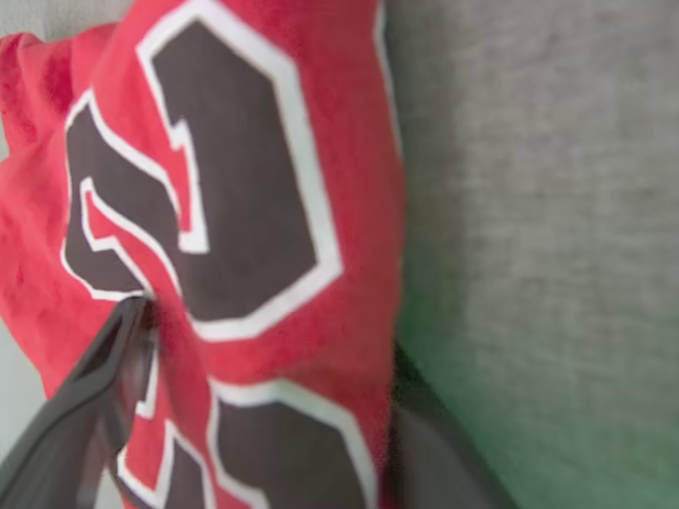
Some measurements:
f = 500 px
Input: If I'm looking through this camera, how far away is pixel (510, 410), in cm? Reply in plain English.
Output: Pixel (510, 410) is at a depth of 8.1 centimeters.
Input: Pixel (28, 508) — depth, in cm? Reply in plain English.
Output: The depth of pixel (28, 508) is 5.6 centimeters.
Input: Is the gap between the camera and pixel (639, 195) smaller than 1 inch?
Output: No.
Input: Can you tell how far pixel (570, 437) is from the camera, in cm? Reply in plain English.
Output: Pixel (570, 437) has a depth from the camera of 7.6 centimeters.
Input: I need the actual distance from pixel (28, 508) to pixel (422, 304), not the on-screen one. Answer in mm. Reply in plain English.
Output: Taking depth into account, pixel (28, 508) and pixel (422, 304) are 66 millimeters apart.
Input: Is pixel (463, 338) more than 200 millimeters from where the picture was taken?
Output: No.
